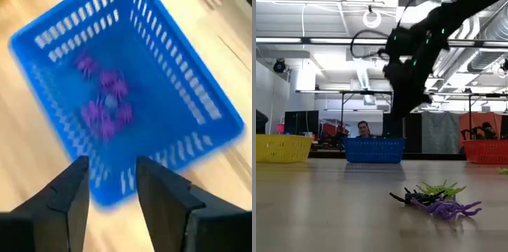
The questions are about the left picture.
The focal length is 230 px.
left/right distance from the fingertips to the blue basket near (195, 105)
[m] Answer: 0.072 metres to the right.
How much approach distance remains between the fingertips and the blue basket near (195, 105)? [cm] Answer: Estimated 8.3 centimetres.
